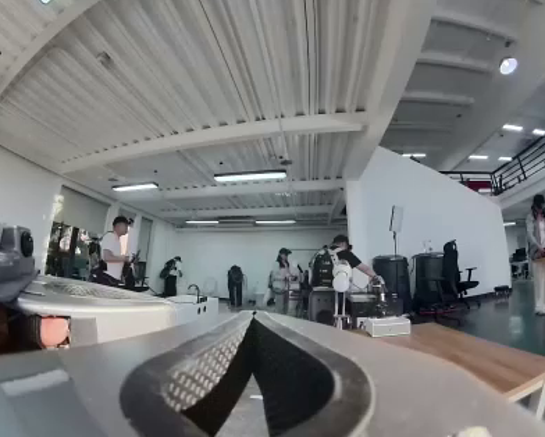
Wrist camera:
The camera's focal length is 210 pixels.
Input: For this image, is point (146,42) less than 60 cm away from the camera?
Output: no
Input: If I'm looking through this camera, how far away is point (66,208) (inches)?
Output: 134.3 in or so.
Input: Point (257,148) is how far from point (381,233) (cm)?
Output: About 278.6 cm apart.
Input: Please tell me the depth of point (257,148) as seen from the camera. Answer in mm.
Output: It's roughly 3149 mm from the lens.
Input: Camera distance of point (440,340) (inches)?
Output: It's about 36.3 in away.
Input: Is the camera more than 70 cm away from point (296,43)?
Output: yes
